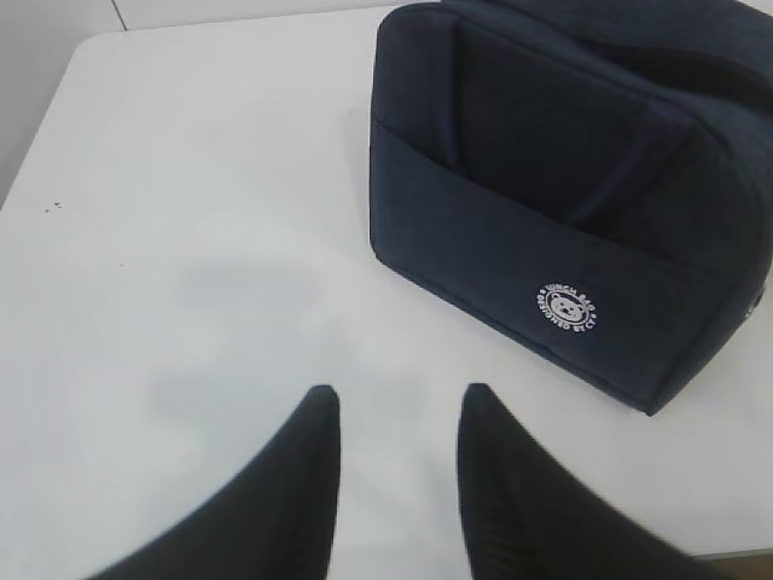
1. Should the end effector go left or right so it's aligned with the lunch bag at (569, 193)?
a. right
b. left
a. right
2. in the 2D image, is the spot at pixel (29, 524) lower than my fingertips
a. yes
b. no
a. yes
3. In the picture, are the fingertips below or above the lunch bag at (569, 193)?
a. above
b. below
b. below
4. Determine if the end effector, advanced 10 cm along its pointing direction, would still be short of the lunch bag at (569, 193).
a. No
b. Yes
b. Yes
